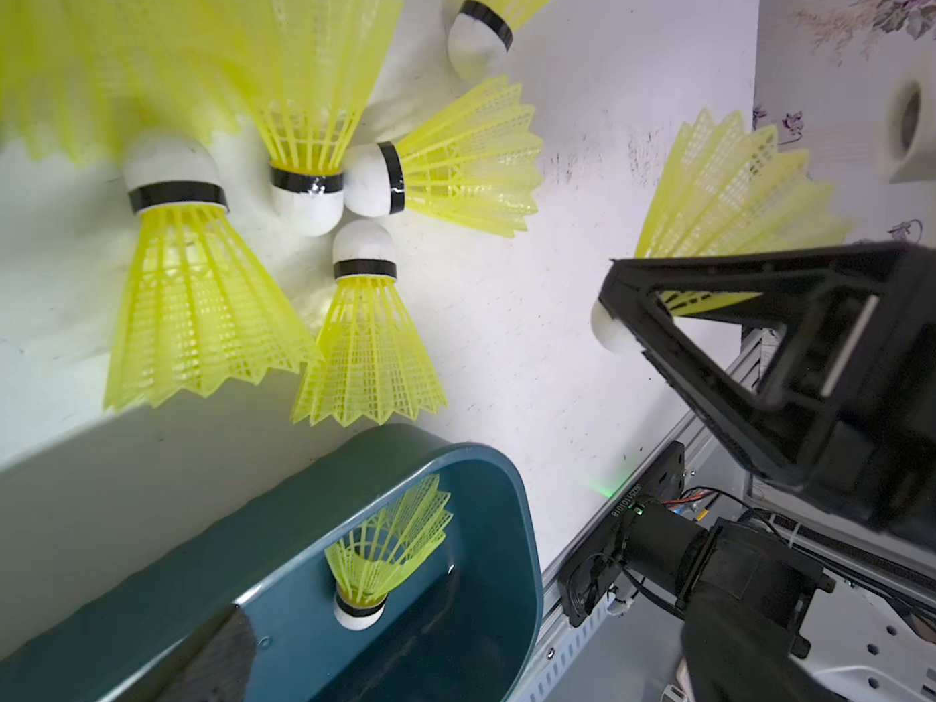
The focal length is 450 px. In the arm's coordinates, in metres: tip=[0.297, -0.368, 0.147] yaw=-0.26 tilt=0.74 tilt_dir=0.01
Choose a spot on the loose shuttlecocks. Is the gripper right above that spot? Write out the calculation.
Loose shuttlecocks: at (194, 297)
Where the gripper would land: (267, 420)
Error right in the picture ≈ -0.025 m
Error up in the picture ≈ 0.056 m
Picture right, in the arm's axes = (cos(yaw), sin(yaw)) = (cos(-0.26), sin(-0.26)) = (0.966, -0.257)
Picture up, in the arm's axes = (-sin(yaw), cos(yaw)) = (0.257, 0.966)
Move = error right × picture right + error up × picture up = -0.025 × (0.966, -0.257) + 0.056 × (0.257, 0.966) = (-0.010, 0.061) m
Goal = tip + move = (0.297, -0.368) + (-0.010, 0.061) = (0.287, -0.307) m
Length of the move = √((-0.010)² + 0.061²) = 0.062 m
Lined up (within 0.02 m)? 0.062 ≥ 0.02, so no
